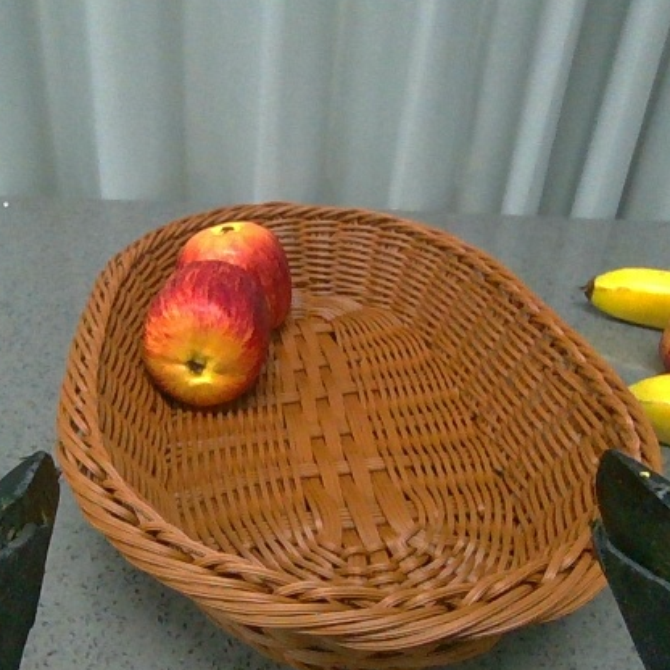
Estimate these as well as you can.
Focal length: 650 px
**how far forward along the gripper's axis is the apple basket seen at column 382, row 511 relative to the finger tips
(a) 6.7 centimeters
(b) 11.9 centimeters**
b

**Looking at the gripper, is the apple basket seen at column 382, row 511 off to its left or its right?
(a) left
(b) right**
b

